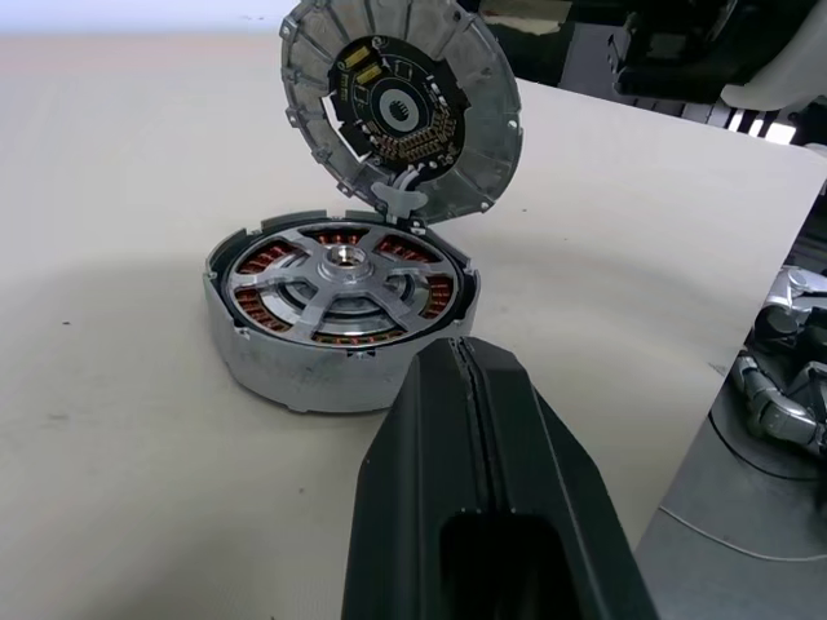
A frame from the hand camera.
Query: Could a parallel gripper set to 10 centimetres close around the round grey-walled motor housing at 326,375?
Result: yes
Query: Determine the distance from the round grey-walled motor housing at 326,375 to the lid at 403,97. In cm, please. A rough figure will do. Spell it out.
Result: nine centimetres
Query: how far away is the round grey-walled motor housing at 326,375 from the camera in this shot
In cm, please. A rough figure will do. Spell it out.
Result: fifteen centimetres
